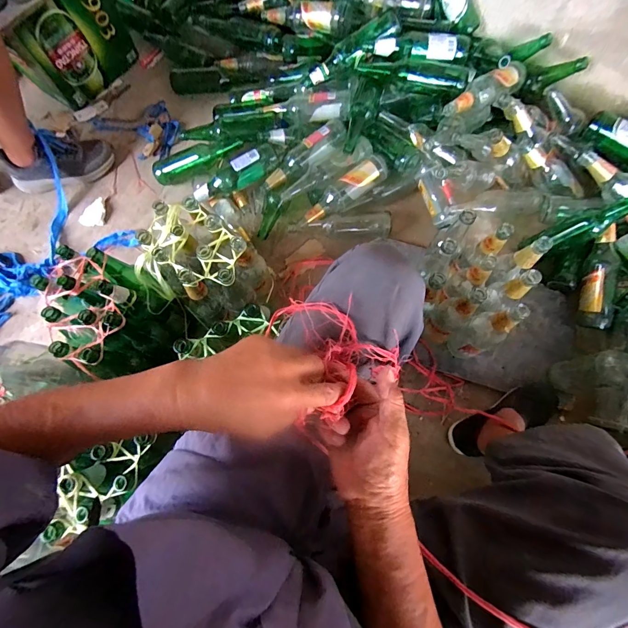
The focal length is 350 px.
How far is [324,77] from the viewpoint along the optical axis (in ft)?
2.915

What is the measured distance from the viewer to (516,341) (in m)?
0.830

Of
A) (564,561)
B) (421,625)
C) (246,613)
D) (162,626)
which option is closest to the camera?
(162,626)

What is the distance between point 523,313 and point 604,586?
1.239 ft

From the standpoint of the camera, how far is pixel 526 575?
0.330 m

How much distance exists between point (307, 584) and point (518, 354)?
73.7 centimetres

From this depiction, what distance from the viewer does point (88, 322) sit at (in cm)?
62.6

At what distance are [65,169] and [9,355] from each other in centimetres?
53.3

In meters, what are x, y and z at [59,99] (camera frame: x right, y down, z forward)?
(-0.810, -0.684, 1.117)

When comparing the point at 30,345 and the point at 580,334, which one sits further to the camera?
the point at 580,334

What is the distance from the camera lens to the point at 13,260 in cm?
90.1

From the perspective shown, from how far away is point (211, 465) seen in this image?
40.1cm

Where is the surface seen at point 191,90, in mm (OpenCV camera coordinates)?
(-365, -665, 1042)

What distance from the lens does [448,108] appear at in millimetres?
793

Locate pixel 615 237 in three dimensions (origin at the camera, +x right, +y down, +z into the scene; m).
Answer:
(0.664, -0.168, 0.772)

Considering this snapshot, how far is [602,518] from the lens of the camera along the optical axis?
330 mm

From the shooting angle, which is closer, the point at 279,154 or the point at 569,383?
the point at 569,383

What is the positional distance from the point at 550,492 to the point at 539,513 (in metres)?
0.028

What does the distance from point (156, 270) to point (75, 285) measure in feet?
0.471

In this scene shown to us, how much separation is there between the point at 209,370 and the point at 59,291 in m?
0.504

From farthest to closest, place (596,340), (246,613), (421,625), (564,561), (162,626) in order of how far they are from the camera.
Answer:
(596,340) > (564,561) > (421,625) > (246,613) > (162,626)

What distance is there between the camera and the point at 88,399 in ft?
0.984

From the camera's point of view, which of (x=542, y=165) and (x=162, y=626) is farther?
(x=542, y=165)
